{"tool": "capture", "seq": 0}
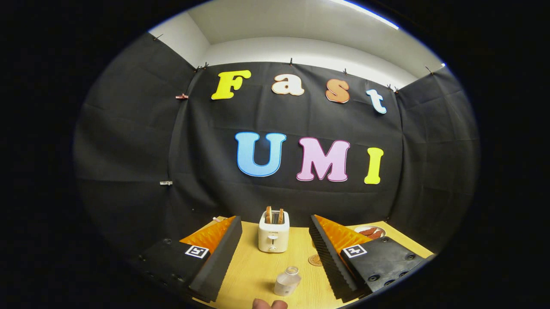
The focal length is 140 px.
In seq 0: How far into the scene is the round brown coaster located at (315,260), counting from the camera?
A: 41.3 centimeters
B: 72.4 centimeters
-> A
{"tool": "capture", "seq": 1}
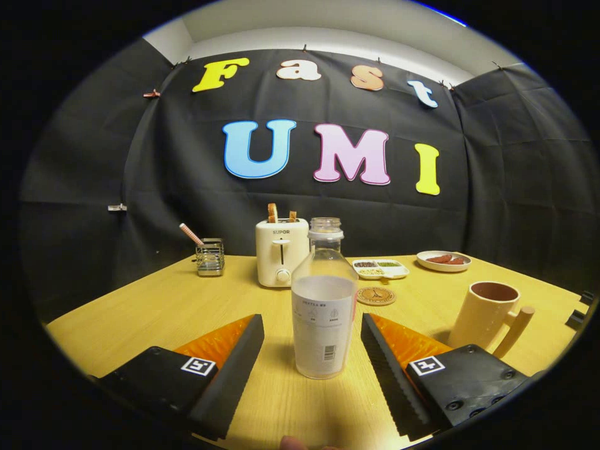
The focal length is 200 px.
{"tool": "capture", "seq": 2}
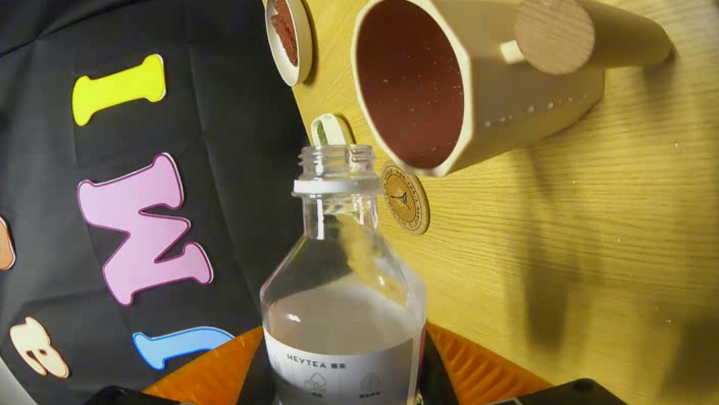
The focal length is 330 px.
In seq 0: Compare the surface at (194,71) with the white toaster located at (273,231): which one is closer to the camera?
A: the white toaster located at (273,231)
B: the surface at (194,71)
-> A
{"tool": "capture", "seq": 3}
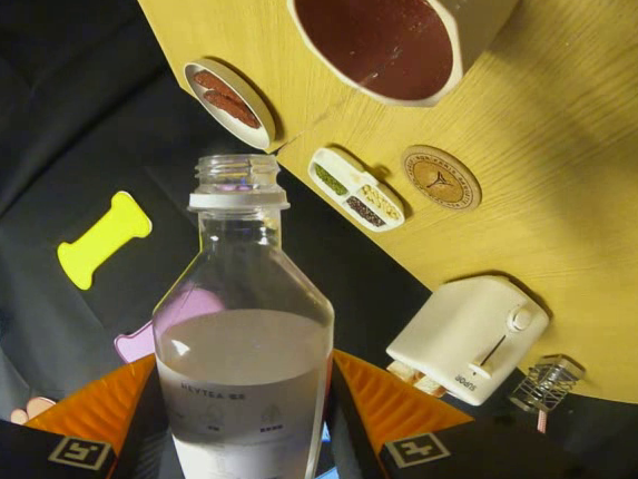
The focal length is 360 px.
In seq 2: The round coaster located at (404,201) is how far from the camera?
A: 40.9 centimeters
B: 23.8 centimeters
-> A
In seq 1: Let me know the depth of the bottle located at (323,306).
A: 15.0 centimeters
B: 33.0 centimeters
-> A
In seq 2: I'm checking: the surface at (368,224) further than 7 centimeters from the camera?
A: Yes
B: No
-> A
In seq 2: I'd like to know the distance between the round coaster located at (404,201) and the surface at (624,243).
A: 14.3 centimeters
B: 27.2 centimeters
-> B
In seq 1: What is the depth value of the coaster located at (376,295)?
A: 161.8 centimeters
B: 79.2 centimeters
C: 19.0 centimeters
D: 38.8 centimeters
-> D
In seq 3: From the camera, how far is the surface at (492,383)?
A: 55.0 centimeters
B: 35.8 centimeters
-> B
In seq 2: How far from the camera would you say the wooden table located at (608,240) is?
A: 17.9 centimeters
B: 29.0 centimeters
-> A
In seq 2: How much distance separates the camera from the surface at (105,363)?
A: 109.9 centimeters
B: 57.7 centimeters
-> B
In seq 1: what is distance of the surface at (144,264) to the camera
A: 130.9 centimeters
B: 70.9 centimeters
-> B
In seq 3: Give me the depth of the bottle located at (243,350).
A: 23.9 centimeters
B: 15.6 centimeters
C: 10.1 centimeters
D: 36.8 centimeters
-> C
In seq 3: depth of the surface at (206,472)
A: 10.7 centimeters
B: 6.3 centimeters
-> A
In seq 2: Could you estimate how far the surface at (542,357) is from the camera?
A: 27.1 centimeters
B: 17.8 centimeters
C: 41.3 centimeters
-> A
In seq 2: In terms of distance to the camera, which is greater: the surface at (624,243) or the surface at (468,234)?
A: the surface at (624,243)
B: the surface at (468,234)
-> B
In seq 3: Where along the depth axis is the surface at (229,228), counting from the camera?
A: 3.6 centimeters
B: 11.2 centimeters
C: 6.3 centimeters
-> B
